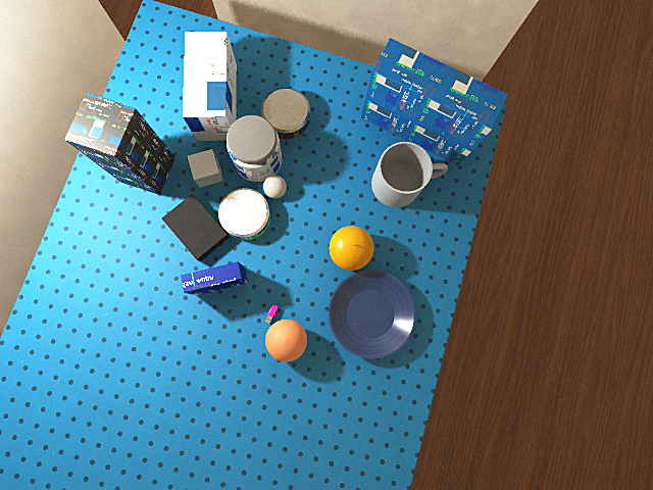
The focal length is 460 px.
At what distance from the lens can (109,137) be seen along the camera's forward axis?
0.625 meters

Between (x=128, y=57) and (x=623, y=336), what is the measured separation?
5.259 ft

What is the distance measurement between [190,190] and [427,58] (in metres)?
0.446

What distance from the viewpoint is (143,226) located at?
79.8 cm

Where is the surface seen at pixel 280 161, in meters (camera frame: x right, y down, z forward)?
(-0.080, -0.143, 0.798)

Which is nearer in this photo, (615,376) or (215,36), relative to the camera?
(215,36)

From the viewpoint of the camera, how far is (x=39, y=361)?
75.5 centimetres

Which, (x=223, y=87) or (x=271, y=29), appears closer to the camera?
(x=223, y=87)

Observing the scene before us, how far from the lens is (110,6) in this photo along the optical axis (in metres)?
1.630

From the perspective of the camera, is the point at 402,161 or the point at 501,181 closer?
the point at 402,161

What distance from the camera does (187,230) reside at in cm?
77.3

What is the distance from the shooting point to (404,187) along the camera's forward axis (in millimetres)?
822

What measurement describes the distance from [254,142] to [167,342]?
0.358m

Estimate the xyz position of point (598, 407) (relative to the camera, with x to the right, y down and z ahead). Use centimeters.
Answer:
(85.2, 51.0, 145.1)

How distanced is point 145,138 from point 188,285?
0.751ft

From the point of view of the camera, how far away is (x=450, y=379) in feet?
4.759

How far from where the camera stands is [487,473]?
55.39 inches

